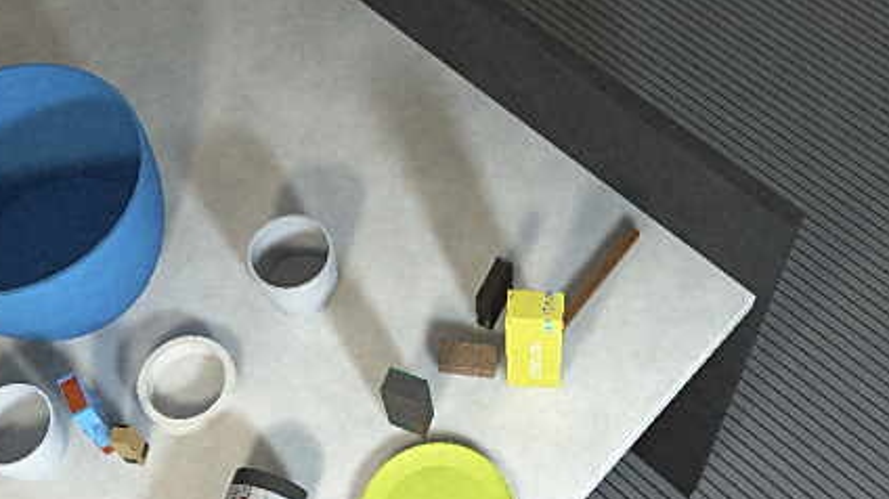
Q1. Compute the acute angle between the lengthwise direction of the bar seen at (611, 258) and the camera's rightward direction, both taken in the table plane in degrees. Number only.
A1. 51

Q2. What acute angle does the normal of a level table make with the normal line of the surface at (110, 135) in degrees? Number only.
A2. 79

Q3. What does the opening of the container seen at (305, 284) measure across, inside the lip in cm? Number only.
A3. 7.5

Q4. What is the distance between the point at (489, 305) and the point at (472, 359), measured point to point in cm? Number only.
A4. 5.9

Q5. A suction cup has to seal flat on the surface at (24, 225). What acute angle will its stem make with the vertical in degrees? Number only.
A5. 0

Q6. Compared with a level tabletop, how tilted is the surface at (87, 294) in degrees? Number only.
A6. 85

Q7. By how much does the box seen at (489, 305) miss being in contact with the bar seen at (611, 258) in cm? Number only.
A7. 5.0

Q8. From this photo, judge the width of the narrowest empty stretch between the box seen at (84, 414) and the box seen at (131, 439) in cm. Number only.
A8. 0.8

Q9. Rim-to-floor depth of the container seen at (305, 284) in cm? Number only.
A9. 7.1

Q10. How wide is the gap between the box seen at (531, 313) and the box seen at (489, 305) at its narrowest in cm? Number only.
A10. 3.4

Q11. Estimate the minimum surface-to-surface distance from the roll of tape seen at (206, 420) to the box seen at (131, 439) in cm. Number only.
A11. 1.9

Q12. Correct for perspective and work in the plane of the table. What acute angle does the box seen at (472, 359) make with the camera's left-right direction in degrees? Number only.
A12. 9

